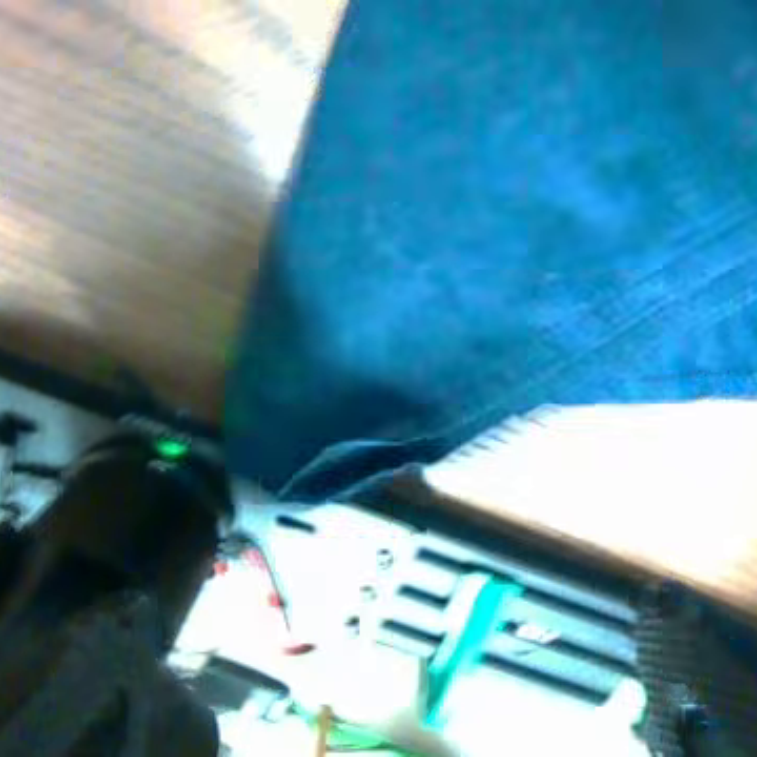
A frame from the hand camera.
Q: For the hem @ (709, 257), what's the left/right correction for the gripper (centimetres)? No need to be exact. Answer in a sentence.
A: It's 10 centimetres to the right.
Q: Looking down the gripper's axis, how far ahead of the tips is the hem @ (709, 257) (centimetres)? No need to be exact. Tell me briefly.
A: About 15 centimetres, forward only.
